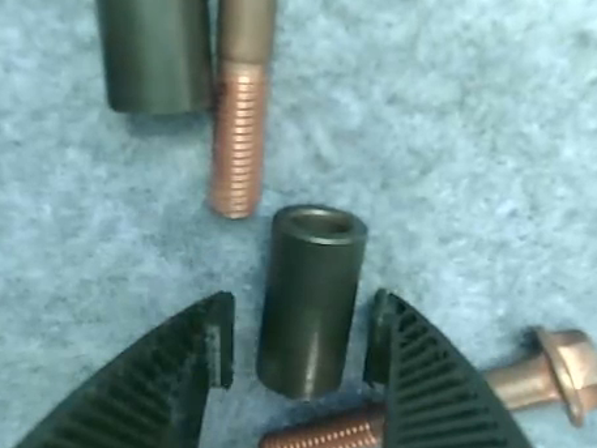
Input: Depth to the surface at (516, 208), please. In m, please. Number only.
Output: 0.115
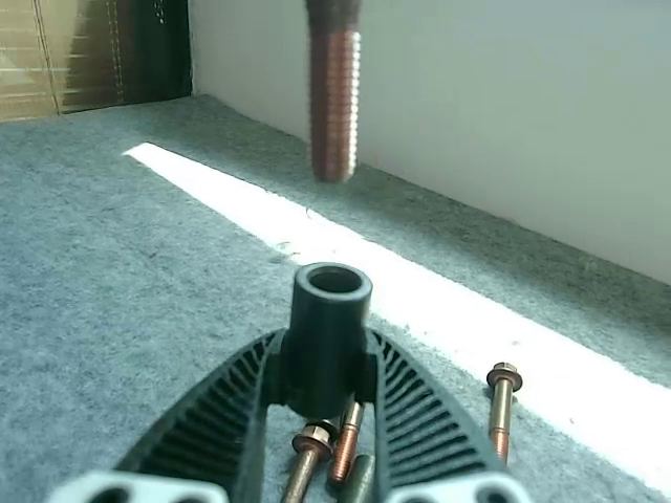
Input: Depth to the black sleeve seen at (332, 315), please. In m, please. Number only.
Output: 0.112
